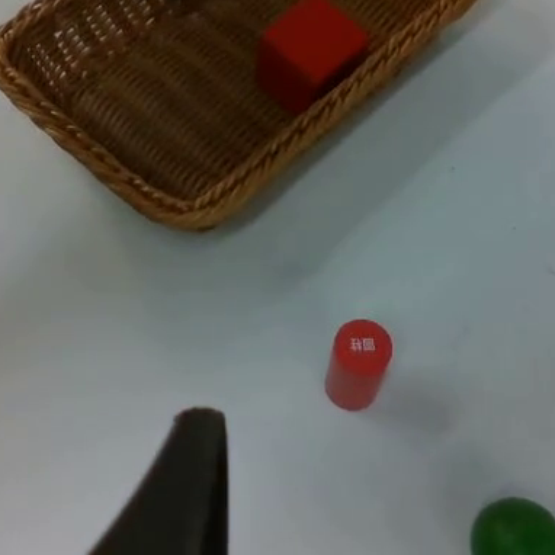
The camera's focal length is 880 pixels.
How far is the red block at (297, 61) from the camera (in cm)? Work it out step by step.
True span ≈ 6.8 cm
Endpoints: (267, 92), (345, 14)
Span in pixels = √((345 - 267)² + (92 - 14)²) = 110 px
Distance = focal length × true span / span in pixels = 880 × 6.8 / 110 = 54.4 cm
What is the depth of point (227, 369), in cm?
49.4
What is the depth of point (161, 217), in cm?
47.1
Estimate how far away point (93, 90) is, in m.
0.583
